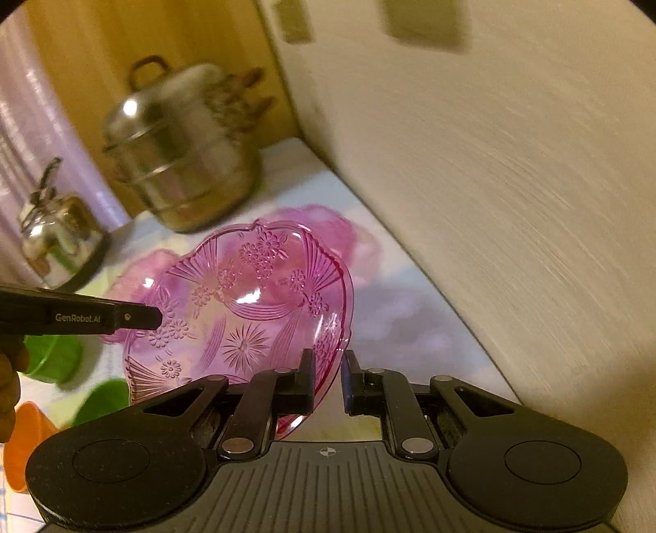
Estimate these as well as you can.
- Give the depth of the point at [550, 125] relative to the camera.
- 10.6 cm
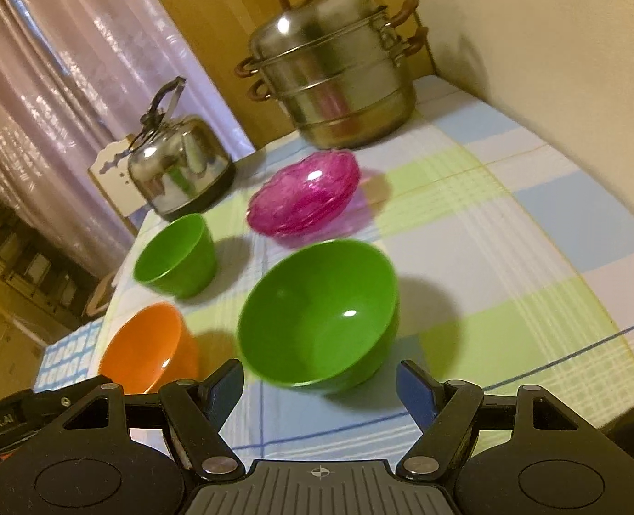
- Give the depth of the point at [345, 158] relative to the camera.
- 50.9 cm
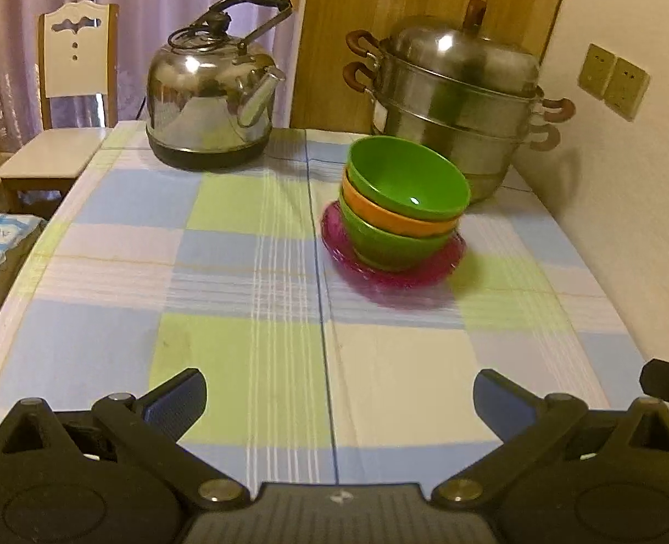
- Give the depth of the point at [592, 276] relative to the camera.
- 60.0 cm
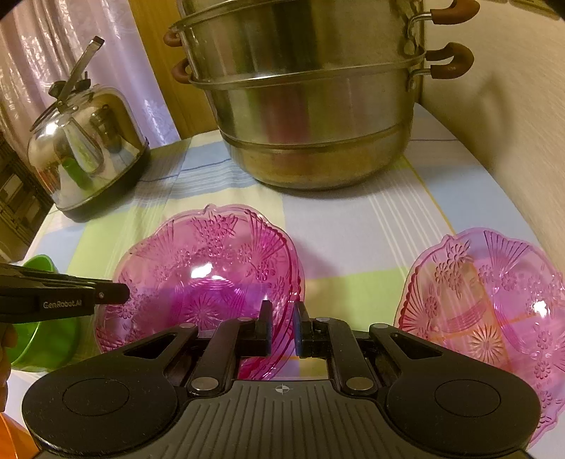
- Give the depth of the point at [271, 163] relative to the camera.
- 27.5 cm
